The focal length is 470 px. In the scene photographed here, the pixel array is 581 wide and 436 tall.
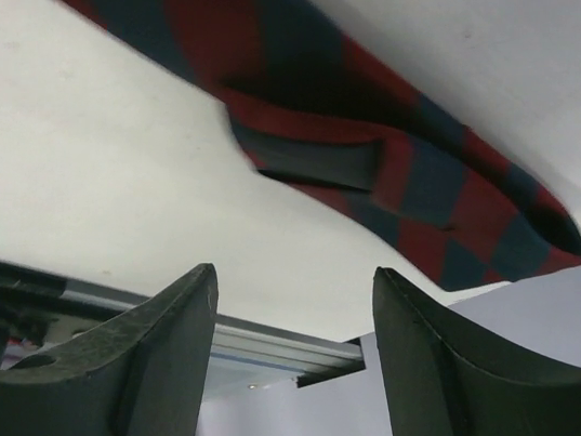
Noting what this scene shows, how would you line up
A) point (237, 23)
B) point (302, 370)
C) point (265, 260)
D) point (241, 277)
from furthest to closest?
point (302, 370) > point (241, 277) > point (265, 260) > point (237, 23)

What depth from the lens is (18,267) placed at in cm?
25.6

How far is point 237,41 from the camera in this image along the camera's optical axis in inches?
4.89

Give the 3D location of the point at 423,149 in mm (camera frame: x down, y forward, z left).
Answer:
(-22, 149, -43)

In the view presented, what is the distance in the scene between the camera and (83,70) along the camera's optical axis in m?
0.137

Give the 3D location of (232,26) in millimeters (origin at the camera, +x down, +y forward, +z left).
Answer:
(-49, 120, 15)

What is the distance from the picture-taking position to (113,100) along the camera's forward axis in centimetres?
14.8

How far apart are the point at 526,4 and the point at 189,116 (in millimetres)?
103

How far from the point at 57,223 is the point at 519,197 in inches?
7.77

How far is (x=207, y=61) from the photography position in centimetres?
13.0

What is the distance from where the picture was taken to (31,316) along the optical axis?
29.9 cm

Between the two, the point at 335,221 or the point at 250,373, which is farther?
the point at 250,373

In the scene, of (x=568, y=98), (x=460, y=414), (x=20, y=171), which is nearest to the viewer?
(x=460, y=414)

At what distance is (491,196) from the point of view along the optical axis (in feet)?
0.560

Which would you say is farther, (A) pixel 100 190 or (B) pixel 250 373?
(B) pixel 250 373

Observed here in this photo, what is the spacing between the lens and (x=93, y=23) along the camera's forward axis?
12.3 cm

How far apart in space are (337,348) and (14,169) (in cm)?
29.7

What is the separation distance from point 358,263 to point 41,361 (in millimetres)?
193

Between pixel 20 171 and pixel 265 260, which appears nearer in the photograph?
pixel 20 171

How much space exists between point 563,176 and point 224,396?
459 millimetres

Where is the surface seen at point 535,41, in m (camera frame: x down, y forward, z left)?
(-0.049, 0.128, -0.069)

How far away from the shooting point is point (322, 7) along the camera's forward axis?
119mm

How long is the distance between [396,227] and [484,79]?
0.078 metres
